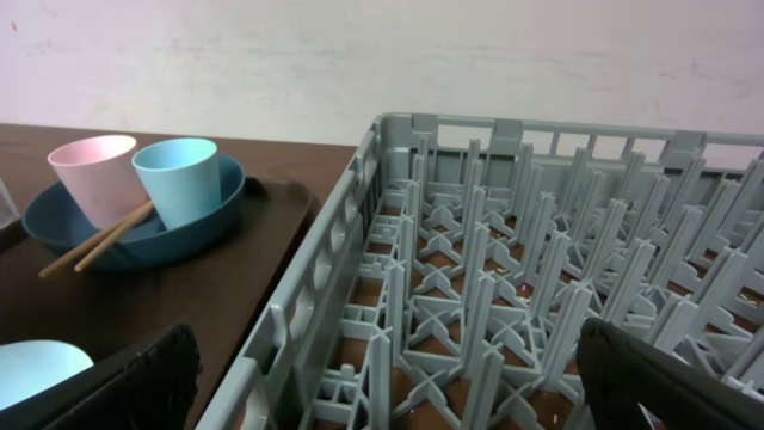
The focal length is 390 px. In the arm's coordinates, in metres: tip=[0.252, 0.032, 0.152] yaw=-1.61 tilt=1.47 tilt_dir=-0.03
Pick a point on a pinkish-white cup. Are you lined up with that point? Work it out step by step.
Pinkish-white cup: pixel (91, 163)
Spot straight below the gripper: below the image
Gap right in the image ~ -0.266 m
Gap up in the image ~ 0.259 m
Image right, in the arm's axes = (cos(yaw), sin(yaw)) = (cos(-1.61), sin(-1.61)) = (-0.039, -0.999)
Image up, in the arm's axes = (-sin(yaw), cos(yaw)) = (0.999, -0.039)
Move = gap right * image right + gap up * image up = -0.266 * (-0.039, -0.999) + 0.259 * (0.999, -0.039) = (0.269, 0.256) m
Goal = tip + move = (0.252, 0.032) + (0.269, 0.256) = (0.521, 0.288) m
Distance to move = sqrt(0.269**2 + 0.256**2) = 0.371 m
Lined up (within 0.02 m)? 0.371 >= 0.02, so no
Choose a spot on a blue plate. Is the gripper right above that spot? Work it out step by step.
Blue plate: pixel (152, 246)
Spot straight below the gripper: below the image
Gap right in the image ~ -0.202 m
Gap up in the image ~ 0.209 m
Image right, in the arm's axes = (cos(yaw), sin(yaw)) = (cos(-1.61), sin(-1.61)) = (-0.039, -0.999)
Image up, in the arm's axes = (-sin(yaw), cos(yaw)) = (0.999, -0.039)
Move = gap right * image right + gap up * image up = -0.202 * (-0.039, -0.999) + 0.209 * (0.999, -0.039) = (0.217, 0.194) m
Goal = tip + move = (0.252, 0.032) + (0.217, 0.194) = (0.469, 0.226) m
Distance to move = sqrt(0.217**2 + 0.194**2) = 0.291 m
Lined up (within 0.02 m)? 0.291 >= 0.02, so no
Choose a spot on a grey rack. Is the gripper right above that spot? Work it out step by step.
Grey rack: pixel (529, 239)
Spot straight below the gripper: below the image
Gap right in the image ~ 0.128 m
Gap up in the image ~ 0.218 m
Image right, in the arm's axes = (cos(yaw), sin(yaw)) = (cos(-1.61), sin(-1.61)) = (-0.039, -0.999)
Image up, in the arm's axes = (-sin(yaw), cos(yaw)) = (0.999, -0.039)
Move = gap right * image right + gap up * image up = 0.128 * (-0.039, -0.999) + 0.218 * (0.999, -0.039) = (0.213, -0.136) m
Goal = tip + move = (0.252, 0.032) + (0.213, -0.136) = (0.465, -0.104) m
Distance to move = sqrt(0.213**2 + (-0.136)**2) = 0.253 m
Lined up (within 0.02 m)? 0.253 >= 0.02, so no
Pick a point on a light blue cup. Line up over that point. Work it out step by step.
Light blue cup: pixel (192, 186)
Spot straight below the gripper: below the image
Gap right in the image ~ -0.177 m
Gap up in the image ~ 0.256 m
Image right, in the arm's axes = (cos(yaw), sin(yaw)) = (cos(-1.61), sin(-1.61)) = (-0.039, -0.999)
Image up, in the arm's axes = (-sin(yaw), cos(yaw)) = (0.999, -0.039)
Move = gap right * image right + gap up * image up = -0.177 * (-0.039, -0.999) + 0.256 * (0.999, -0.039) = (0.263, 0.167) m
Goal = tip + move = (0.252, 0.032) + (0.263, 0.167) = (0.515, 0.199) m
Distance to move = sqrt(0.263**2 + 0.167**2) = 0.312 m
Lined up before moving (within 0.02 m)? 0.312 >= 0.02, so no
